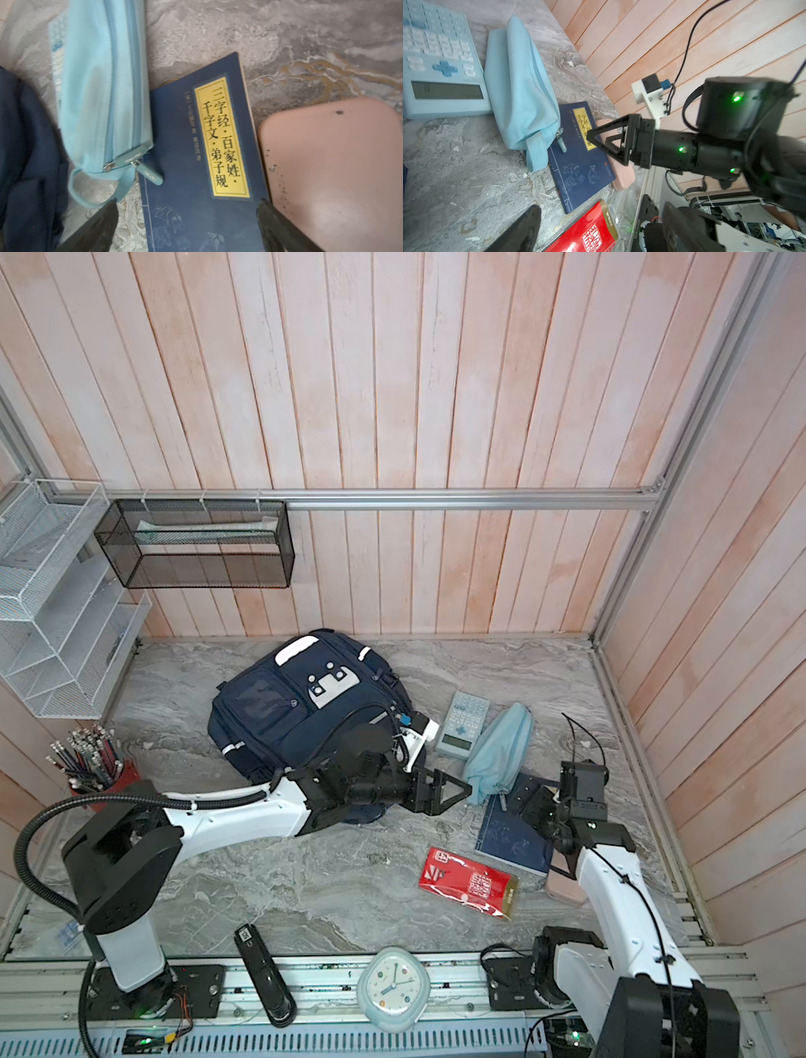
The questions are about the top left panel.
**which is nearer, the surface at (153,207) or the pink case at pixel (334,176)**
pink case at pixel (334,176)

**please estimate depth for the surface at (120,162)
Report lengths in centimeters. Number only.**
13.2

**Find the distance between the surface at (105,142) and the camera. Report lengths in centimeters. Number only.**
12.3

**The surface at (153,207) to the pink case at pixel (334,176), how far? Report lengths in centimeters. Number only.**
15.8

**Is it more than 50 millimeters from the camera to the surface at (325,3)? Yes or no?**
Yes.

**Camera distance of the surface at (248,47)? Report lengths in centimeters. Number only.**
14.0

